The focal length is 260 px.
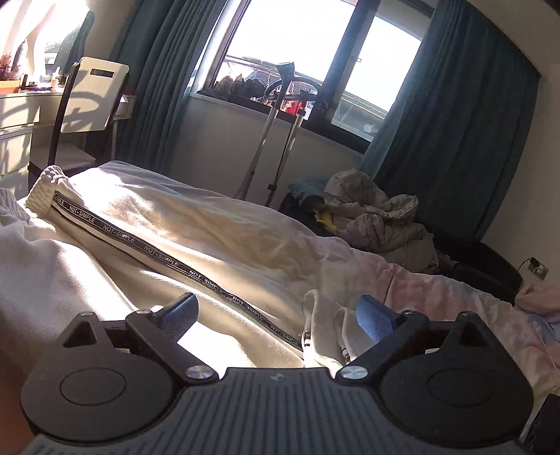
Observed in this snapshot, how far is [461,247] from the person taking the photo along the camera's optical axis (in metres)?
1.657

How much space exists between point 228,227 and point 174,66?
4.677ft

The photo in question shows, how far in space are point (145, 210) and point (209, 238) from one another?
0.367ft

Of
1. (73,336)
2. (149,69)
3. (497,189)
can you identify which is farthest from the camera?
(497,189)

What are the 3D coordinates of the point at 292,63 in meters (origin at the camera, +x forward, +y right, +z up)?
(1.040, 0.074, 0.799)

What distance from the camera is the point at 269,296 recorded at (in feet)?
1.037

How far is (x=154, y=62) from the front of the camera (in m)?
1.273

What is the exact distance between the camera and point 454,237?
5.448 ft

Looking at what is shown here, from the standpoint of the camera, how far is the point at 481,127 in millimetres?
1318

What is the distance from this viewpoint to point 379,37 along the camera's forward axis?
4.388ft

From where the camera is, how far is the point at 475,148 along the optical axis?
1385mm

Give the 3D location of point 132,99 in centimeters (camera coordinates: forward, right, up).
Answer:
(127.0, -88.3, 82.0)

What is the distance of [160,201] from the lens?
40.0 centimetres

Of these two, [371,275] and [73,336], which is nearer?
[73,336]

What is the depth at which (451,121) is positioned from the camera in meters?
1.336

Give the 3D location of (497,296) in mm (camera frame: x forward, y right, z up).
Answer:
(997, 1179, -334)

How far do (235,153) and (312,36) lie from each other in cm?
100.1

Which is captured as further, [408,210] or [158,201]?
[408,210]

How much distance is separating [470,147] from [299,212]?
1.328 meters

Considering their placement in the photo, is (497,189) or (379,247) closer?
(379,247)

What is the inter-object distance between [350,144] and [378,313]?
5.453 feet

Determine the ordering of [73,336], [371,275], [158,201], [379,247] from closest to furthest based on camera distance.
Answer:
[73,336], [158,201], [371,275], [379,247]

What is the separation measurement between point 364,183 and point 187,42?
4.463 ft
